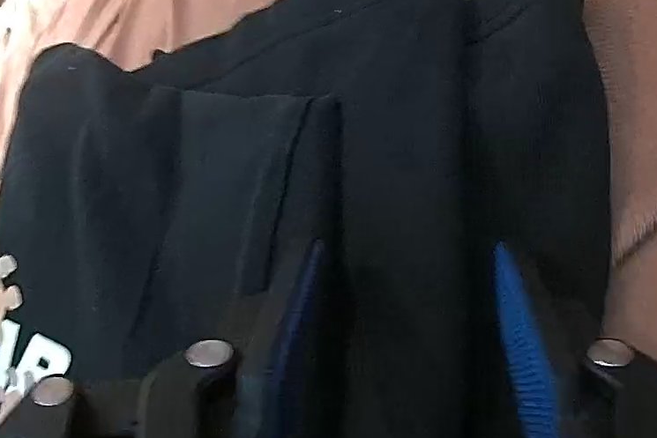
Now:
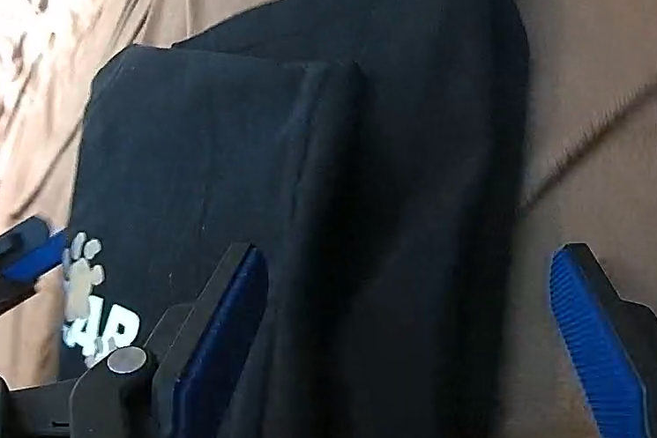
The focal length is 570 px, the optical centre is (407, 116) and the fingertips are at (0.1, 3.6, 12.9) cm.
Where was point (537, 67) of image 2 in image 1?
[619, 110]
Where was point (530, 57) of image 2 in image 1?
[609, 100]
